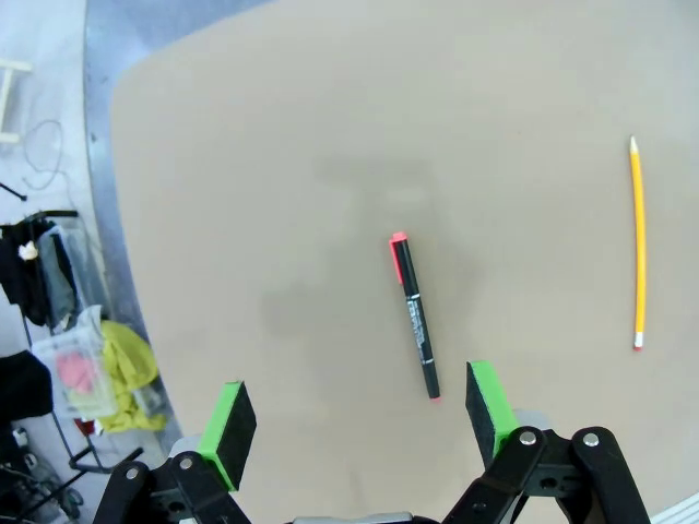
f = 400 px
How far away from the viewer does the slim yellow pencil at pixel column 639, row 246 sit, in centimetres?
around 27.1 centimetres
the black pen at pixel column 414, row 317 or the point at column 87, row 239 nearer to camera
the black pen at pixel column 414, row 317
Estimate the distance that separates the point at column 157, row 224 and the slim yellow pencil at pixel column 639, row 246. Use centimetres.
around 42.0 centimetres
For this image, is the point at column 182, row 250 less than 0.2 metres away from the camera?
no
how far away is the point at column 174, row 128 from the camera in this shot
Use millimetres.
around 315 millimetres
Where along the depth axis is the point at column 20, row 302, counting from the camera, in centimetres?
around 120.4 centimetres
